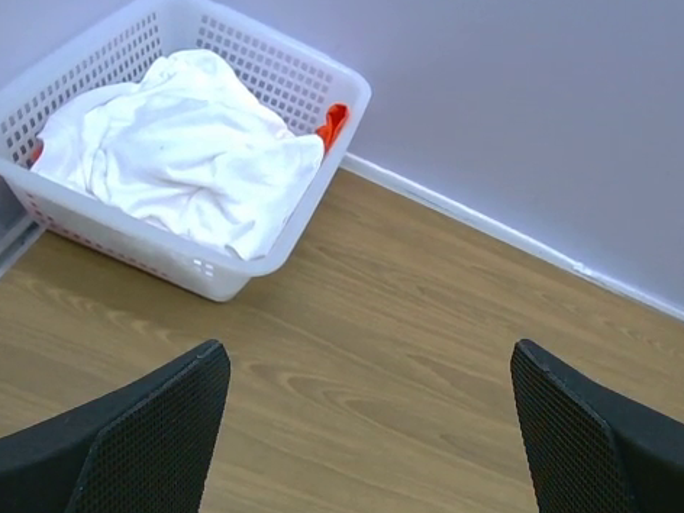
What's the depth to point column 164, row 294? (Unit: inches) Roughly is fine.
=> 21 inches
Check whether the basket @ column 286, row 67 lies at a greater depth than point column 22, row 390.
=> yes
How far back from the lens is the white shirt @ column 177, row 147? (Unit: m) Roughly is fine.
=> 0.55 metres
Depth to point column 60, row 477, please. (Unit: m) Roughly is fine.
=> 0.08 metres
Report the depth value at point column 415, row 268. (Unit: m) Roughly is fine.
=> 0.65 metres
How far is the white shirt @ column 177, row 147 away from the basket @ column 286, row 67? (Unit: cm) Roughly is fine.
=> 20 centimetres
